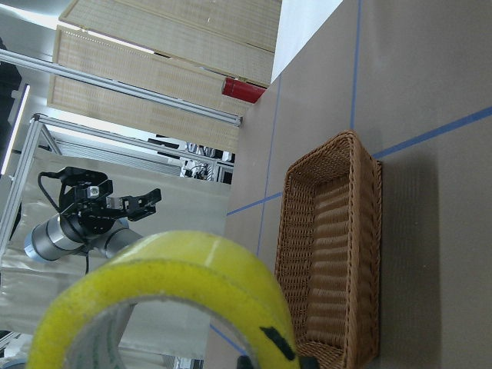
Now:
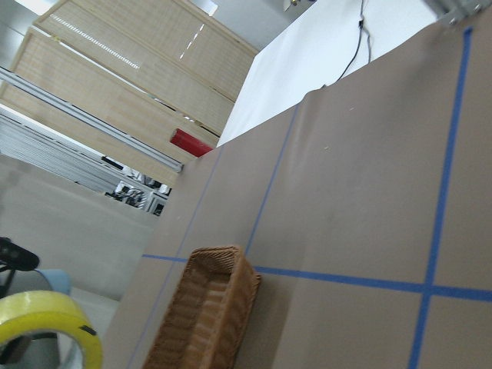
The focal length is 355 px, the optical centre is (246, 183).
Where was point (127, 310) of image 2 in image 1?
hidden
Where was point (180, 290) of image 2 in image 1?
[286, 211]
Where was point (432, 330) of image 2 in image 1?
out of view
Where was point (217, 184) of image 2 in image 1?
[287, 109]
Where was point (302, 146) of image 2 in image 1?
[387, 11]
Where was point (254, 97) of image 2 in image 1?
[298, 20]
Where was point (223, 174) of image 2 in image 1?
[292, 97]
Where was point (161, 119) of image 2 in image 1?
[204, 84]
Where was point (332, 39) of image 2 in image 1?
out of view
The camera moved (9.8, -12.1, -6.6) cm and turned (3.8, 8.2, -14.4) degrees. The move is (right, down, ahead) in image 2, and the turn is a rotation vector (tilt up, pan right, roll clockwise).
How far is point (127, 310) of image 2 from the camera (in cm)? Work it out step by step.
Match in image 1: hidden, so can't triangulate
Estimated depth ~ 122.3 cm
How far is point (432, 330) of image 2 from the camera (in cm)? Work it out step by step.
Match in image 1: out of view, so can't triangulate
Estimated depth ~ 34.4 cm
